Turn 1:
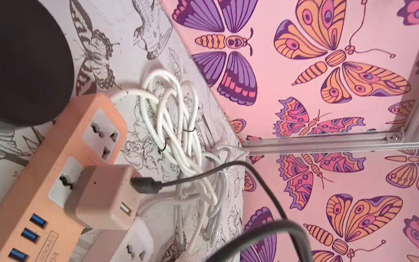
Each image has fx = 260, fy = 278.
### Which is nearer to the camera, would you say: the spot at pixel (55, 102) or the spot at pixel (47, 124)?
spot at pixel (55, 102)

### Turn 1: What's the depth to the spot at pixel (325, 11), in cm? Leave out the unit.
44.0

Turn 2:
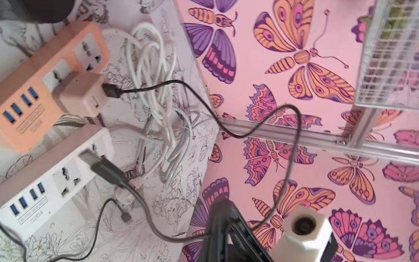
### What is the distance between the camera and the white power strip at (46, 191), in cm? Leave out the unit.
27.0

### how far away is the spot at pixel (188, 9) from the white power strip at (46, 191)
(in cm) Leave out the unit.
44.4

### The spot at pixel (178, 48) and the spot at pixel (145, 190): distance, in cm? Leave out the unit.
28.3

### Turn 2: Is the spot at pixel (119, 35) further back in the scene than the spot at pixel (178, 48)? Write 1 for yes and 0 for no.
0

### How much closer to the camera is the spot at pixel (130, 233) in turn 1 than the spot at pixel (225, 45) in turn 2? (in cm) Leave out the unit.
39.0

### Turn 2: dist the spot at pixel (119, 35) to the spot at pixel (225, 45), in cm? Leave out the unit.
29.7

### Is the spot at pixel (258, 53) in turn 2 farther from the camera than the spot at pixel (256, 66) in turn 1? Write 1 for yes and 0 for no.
1

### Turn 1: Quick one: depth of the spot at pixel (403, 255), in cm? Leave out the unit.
60.4

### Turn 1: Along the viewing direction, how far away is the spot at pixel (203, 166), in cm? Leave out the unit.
49.5

